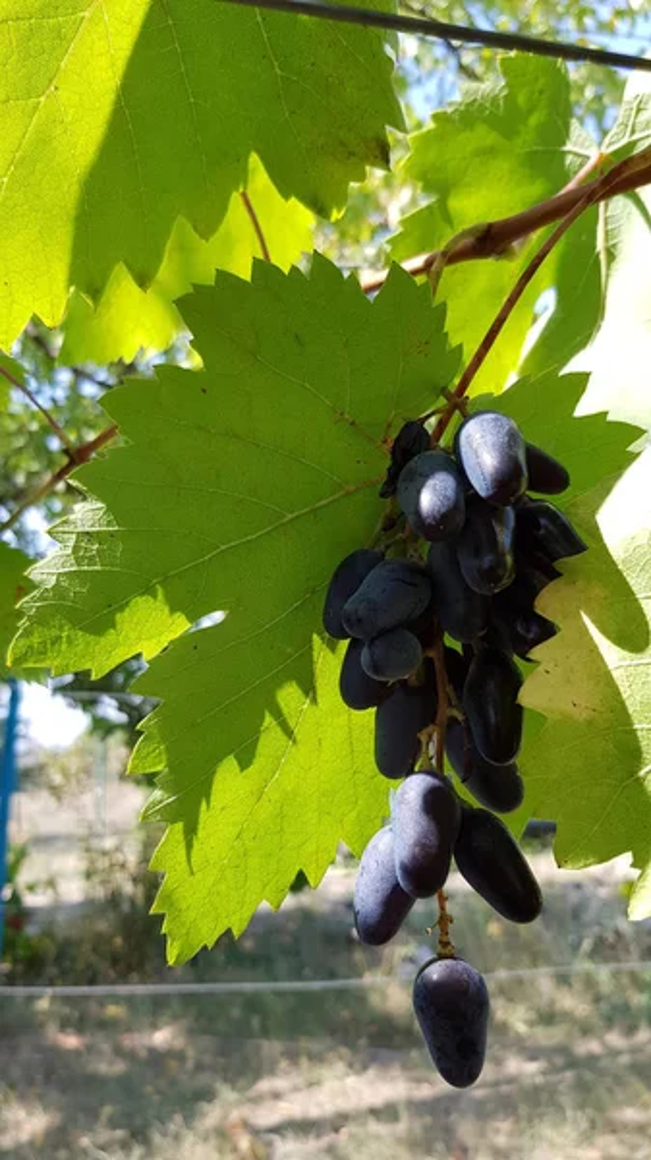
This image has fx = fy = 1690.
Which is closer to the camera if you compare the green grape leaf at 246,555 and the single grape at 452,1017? single grape
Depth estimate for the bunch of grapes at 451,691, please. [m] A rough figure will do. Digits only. 0.40
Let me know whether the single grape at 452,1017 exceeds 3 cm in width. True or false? false
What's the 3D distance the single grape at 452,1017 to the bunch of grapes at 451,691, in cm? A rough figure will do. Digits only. 8
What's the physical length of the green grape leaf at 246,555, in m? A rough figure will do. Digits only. 0.18
